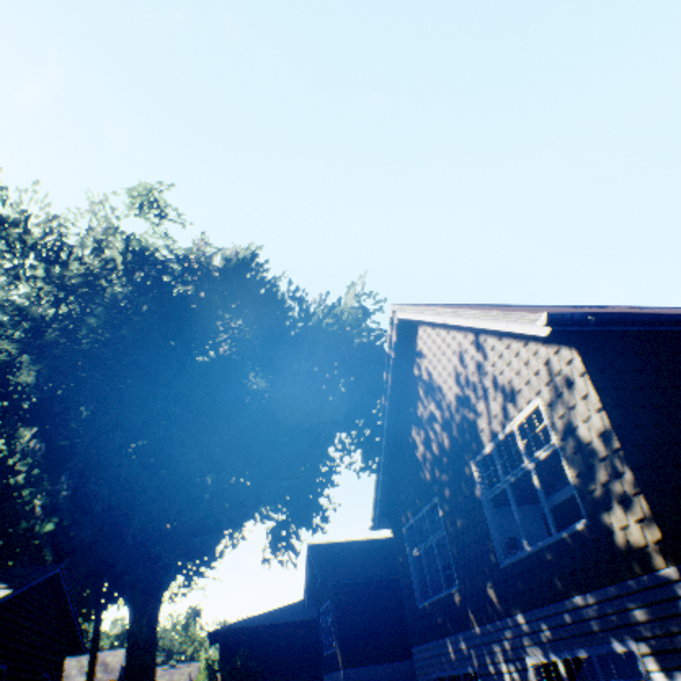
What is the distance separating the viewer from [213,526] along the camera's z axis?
3124cm

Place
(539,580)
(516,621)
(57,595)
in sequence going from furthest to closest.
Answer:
(57,595) > (516,621) > (539,580)

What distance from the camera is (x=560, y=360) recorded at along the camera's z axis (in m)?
8.15

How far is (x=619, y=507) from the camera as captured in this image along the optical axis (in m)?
7.00

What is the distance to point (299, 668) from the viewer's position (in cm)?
4157

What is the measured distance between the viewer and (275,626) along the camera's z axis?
1689 inches

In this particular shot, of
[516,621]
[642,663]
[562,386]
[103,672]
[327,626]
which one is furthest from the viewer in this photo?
[103,672]

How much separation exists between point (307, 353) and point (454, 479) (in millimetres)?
22745

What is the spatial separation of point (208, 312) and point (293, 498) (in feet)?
51.9

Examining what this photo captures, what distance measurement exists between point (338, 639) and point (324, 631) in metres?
3.97

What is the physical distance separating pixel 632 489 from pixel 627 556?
0.89 meters

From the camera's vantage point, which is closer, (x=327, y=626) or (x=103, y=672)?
(x=327, y=626)

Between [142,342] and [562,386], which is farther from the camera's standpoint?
[142,342]

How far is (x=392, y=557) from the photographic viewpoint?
2612 centimetres

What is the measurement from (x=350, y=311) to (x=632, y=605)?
3086 centimetres

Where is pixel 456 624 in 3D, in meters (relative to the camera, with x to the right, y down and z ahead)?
(2.56, 6.31, 11.71)

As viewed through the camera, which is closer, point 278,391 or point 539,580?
point 539,580

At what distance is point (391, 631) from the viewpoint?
23.4 meters

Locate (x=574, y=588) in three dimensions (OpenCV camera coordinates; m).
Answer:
(3.46, 3.69, 7.89)

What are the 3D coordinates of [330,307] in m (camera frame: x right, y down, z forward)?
(-0.61, -1.92, 30.87)

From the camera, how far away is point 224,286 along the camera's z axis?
33.8 meters

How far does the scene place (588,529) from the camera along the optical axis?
7574mm

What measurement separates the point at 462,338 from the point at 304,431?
23.3m
